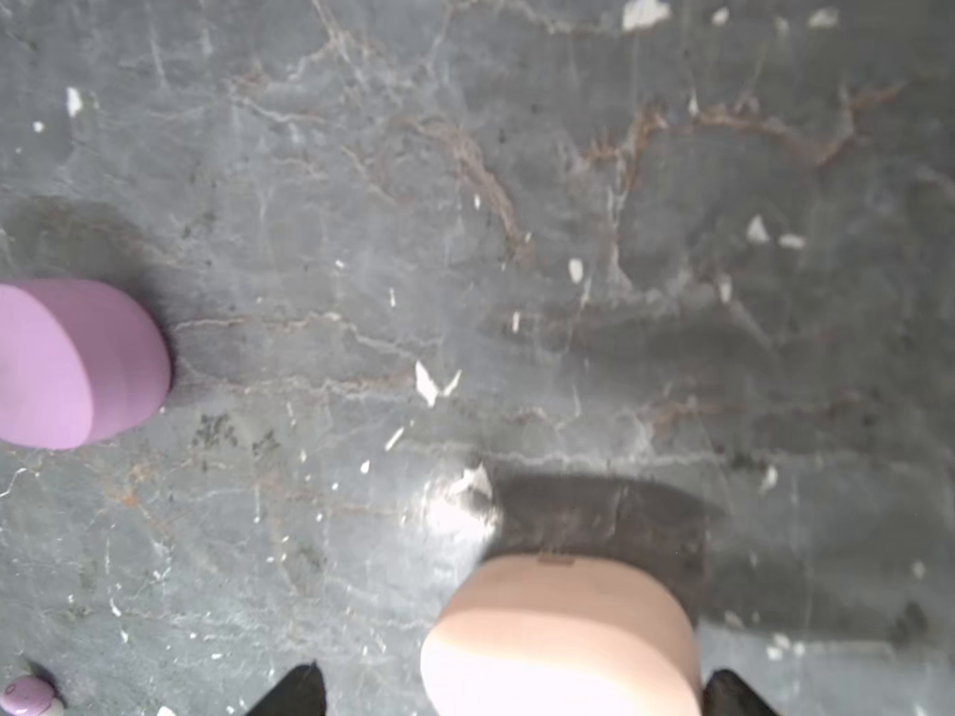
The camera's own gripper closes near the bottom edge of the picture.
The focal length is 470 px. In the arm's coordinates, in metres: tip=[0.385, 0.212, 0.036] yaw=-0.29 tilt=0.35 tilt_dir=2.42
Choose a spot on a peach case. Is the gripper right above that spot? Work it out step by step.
Peach case: at (564, 670)
Going straight down, the gripper lands at: (522, 690)
Gap right in the image ≈ 0.008 m
Gap up in the image ≈ 0.011 m
Image right, in the arm's axes = (cos(yaw), sin(yaw)) = (cos(-0.29), sin(-0.29)) = (0.958, -0.286)
Image up, in the arm's axes = (-sin(yaw), cos(yaw)) = (0.286, 0.958)
Move = gap right * image right + gap up * image up = 0.008 * (0.958, -0.286) + 0.011 * (0.286, 0.958) = (0.011, 0.008) m
New position = tip + move = (0.385, 0.212) + (0.011, 0.008) = (0.396, 0.220) m
Distance to move = sqrt(0.011^2 + 0.008^2) = 0.014 m
Lined up (within 0.02 m)? 0.014 < 0.02, so yes
